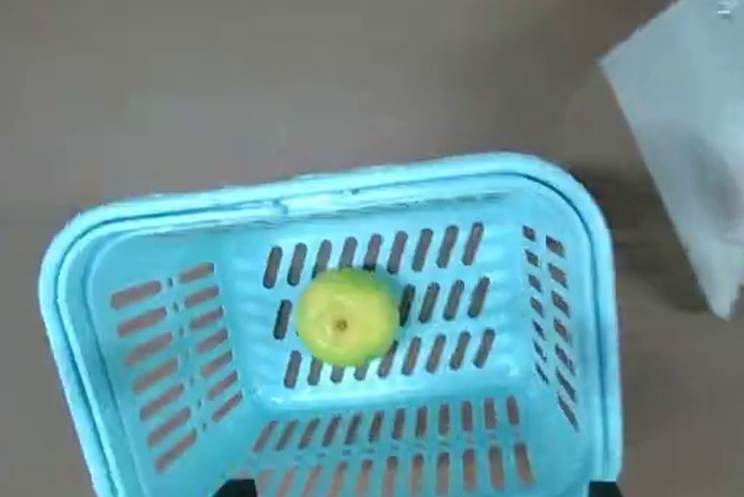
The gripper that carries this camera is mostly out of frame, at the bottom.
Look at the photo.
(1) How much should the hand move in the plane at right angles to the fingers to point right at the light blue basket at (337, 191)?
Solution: 57 millimetres left and 93 millimetres up
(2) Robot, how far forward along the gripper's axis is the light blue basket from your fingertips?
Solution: approx. 157 millimetres
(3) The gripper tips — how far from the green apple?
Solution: approx. 291 millimetres
